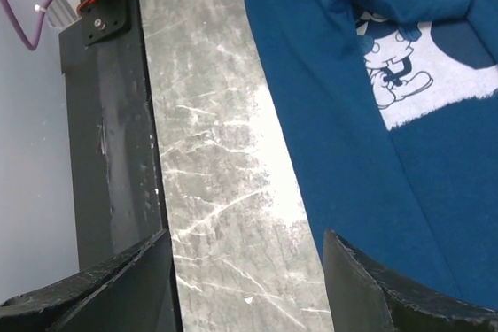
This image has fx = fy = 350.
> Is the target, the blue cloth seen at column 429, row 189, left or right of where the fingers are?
right
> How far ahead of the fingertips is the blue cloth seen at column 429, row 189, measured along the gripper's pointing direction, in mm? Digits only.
95
